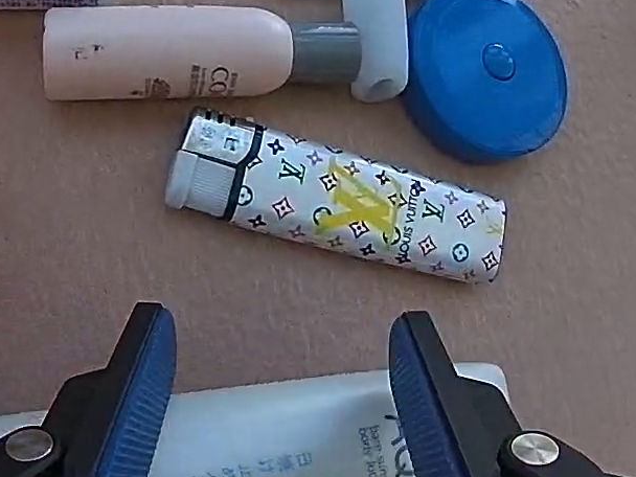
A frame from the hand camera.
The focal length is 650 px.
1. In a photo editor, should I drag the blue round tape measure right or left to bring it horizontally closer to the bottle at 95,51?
left
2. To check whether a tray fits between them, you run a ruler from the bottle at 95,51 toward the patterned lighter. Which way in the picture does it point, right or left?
right
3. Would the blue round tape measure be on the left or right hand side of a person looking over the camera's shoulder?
right
